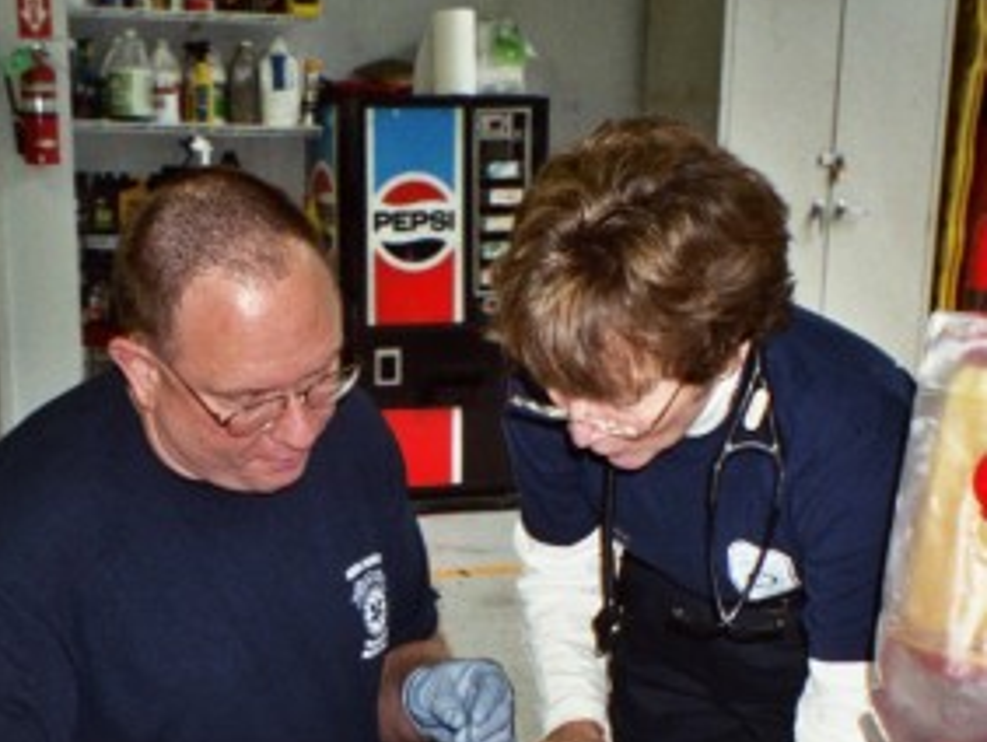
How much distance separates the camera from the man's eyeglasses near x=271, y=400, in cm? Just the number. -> 191.8
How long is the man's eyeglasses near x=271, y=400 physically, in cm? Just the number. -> 13.4
